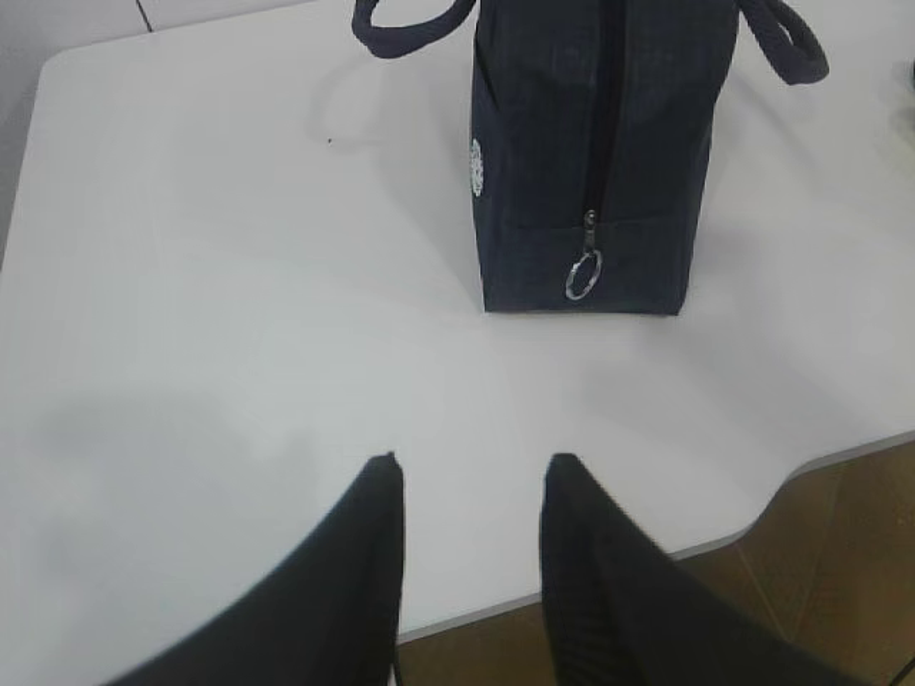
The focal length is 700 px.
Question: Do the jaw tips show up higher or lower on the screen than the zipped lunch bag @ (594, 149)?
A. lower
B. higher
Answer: A

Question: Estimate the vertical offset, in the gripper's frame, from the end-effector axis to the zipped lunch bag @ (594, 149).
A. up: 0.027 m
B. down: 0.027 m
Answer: A

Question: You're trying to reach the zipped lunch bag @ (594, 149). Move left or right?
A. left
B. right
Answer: B

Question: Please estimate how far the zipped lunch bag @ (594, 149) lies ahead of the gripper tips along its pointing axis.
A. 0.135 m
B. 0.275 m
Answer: B

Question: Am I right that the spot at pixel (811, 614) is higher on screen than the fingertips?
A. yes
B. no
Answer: B

